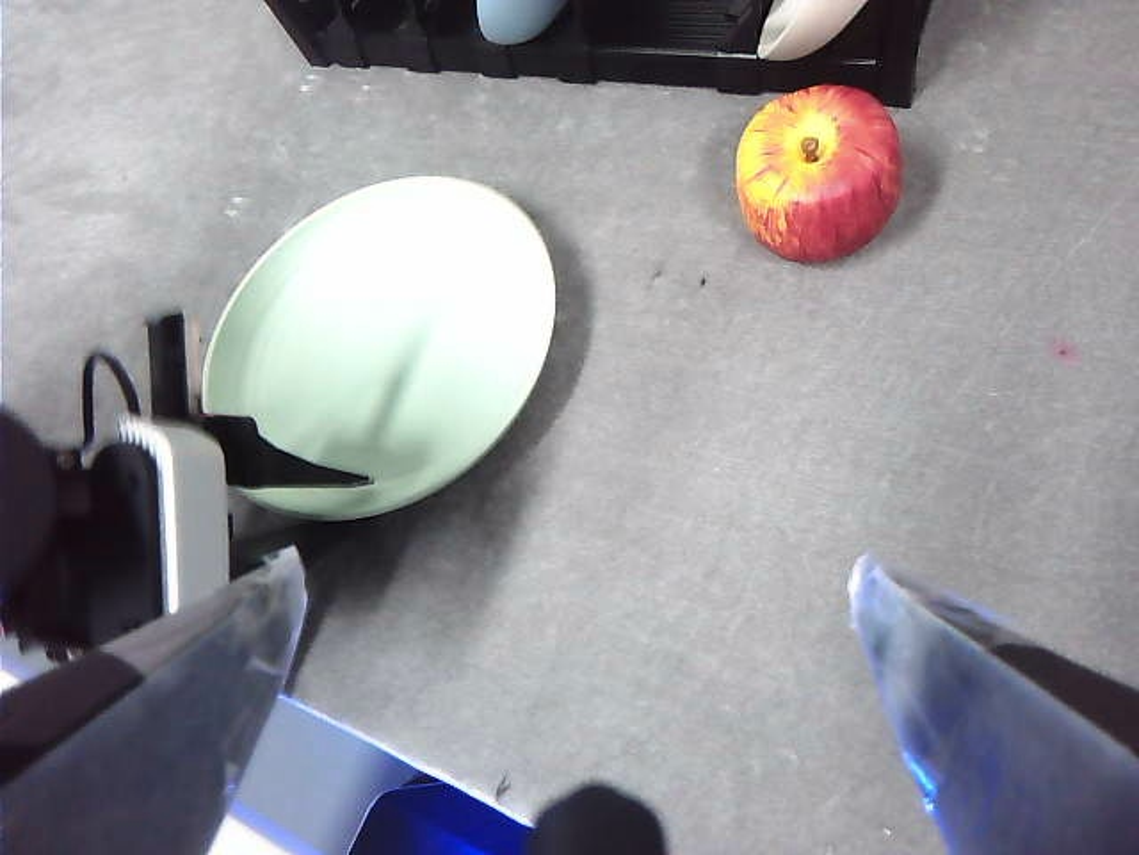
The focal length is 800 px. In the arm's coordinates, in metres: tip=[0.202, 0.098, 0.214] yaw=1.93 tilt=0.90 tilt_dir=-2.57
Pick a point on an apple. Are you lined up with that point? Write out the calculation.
Apple: pixel (819, 173)
Going straight down, the gripper lands at: (712, 742)
Offset right in the picture ≈ 0.066 m
Offset up in the picture ≈ 0.209 m
Picture right, in the arm's axes = (cos(yaw), sin(yaw)) = (cos(1.93), sin(1.93)) = (-0.352, 0.936)
Picture up, in the arm's axes = (-sin(yaw), cos(yaw)) = (-0.936, -0.352)
Move = offset right × picture right + offset up × picture up = 0.066 × (-0.352, 0.936) + 0.209 × (-0.936, -0.352) = (-0.219, -0.012) m
New position = tip + move = (0.202, 0.098) + (-0.219, -0.012) = (-0.017, 0.086) m
Length of the move = √((-0.219)² + (-0.012)²) = 0.219 m
Lined up (within 0.02 m)? 0.219 ≥ 0.02, so no
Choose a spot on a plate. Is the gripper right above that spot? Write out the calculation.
Plate: pixel (394, 321)
Going straight down, the gripper lands at: (712, 742)
Offset right in the picture ≈ -0.160 m
Offset up in the picture ≈ 0.220 m
Picture right, in the arm's axes = (cos(yaw), sin(yaw)) = (cos(1.93), sin(1.93)) = (-0.352, 0.936)
Picture up, in the arm's axes = (-sin(yaw), cos(yaw)) = (-0.936, -0.352)
Move = offset right × picture right + offset up × picture up = -0.160 × (-0.352, 0.936) + 0.220 × (-0.936, -0.352) = (-0.150, -0.227) m
New position = tip + move = (0.202, 0.098) + (-0.150, -0.227) = (0.052, -0.129) m
Length of the move = √((-0.150)² + (-0.227)²) = 0.272 m
Lined up (within 0.02 m)? 0.272 ≥ 0.02, so no
